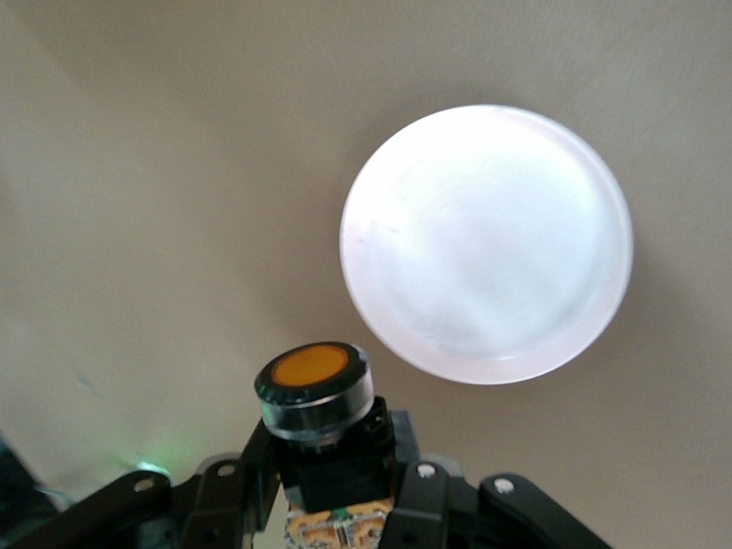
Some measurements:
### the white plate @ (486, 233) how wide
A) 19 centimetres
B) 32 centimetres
A

